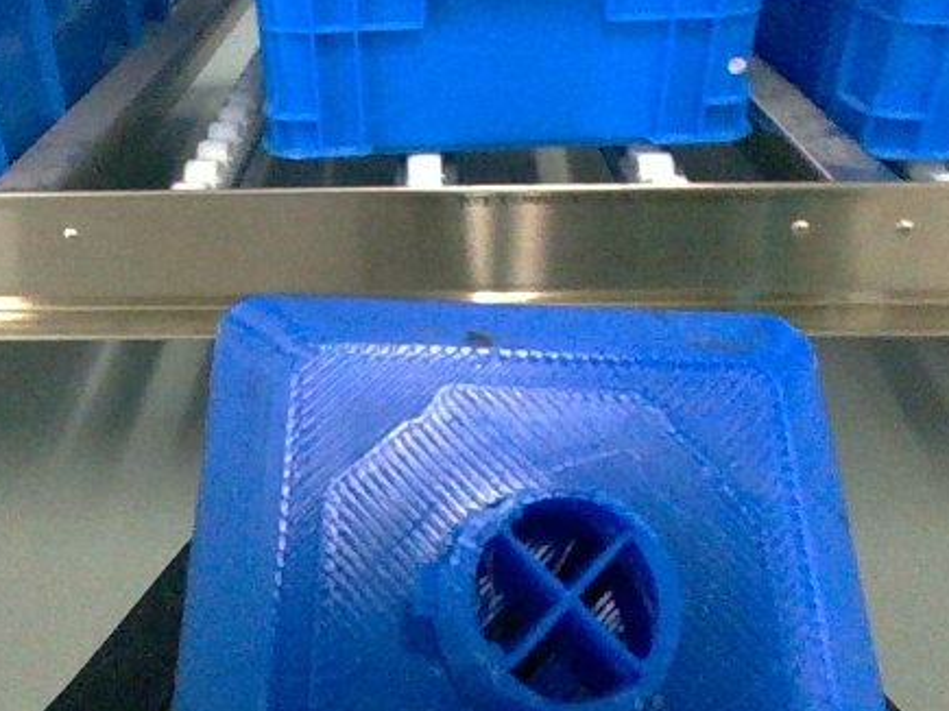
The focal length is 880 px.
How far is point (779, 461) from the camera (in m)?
0.065
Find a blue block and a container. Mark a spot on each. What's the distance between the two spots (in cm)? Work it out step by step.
Blue block: at (524, 563), depth: about 6.3 cm
Container: at (454, 7), depth: about 51.0 cm
Difference across the image: about 19.9 cm
Depth difference = 51.0 - 6.3 = 44.7 cm
Distance = sqrt(difference across the image^2 + depth difference^2) = sqrt(19.9^2 + 44.7^2) = 48.9 cm
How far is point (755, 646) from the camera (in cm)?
6.2
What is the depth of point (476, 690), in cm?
6.2
